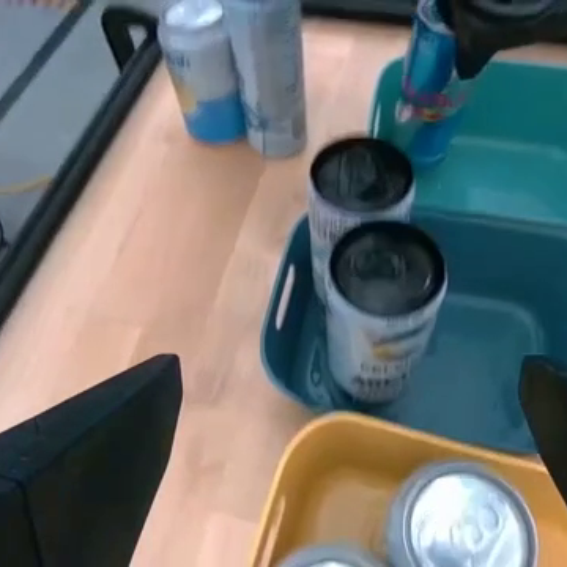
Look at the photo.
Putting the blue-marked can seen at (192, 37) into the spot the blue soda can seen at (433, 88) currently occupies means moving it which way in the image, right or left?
Right
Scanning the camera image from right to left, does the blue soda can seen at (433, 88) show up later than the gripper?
No
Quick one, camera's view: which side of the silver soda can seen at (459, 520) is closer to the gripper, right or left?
Left
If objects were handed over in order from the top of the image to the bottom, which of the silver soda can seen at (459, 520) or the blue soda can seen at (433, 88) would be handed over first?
The blue soda can
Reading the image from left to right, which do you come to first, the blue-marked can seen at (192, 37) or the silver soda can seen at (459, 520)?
The blue-marked can
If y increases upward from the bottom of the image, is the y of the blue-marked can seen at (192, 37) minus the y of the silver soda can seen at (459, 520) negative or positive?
Positive
